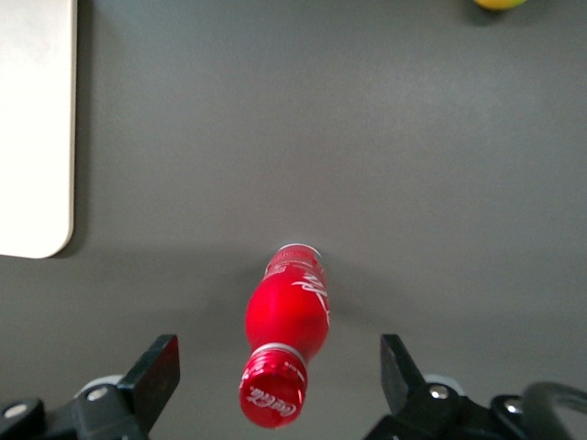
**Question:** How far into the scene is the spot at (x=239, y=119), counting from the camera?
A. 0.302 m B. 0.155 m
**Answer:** A

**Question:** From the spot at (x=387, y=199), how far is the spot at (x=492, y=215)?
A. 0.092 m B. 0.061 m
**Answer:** A

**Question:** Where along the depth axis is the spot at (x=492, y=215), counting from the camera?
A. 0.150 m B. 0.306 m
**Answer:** B

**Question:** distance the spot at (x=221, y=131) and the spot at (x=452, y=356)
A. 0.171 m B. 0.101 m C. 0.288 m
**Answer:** C

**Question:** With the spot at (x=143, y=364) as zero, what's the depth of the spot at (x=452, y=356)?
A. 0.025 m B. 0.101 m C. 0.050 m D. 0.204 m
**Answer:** D

